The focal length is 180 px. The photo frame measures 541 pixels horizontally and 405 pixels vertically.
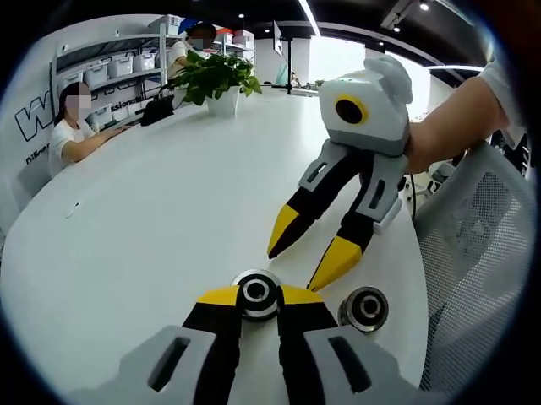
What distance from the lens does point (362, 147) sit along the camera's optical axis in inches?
5.47

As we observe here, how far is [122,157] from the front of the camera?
38.8cm

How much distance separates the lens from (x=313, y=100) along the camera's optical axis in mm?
1263

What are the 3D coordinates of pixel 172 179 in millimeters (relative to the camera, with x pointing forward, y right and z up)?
(279, -165, 46)

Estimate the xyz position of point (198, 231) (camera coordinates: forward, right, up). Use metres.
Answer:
(0.192, -0.079, -0.030)

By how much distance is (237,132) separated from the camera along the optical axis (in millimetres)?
474

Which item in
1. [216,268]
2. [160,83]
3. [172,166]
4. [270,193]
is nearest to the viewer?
[216,268]

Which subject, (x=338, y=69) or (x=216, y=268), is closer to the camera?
(x=216, y=268)

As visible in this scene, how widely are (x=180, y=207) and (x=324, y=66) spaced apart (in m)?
5.392

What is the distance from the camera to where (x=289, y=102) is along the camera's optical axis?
1036mm

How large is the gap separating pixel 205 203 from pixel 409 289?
271 millimetres

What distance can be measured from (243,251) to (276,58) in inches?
216.83

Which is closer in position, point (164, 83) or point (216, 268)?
point (216, 268)

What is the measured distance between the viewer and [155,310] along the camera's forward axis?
0.380ft

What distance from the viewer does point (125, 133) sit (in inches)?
25.16

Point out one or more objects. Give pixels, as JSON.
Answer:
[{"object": "wall", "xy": [31, 121]}]

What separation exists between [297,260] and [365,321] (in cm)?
8.9

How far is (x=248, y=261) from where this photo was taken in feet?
0.542
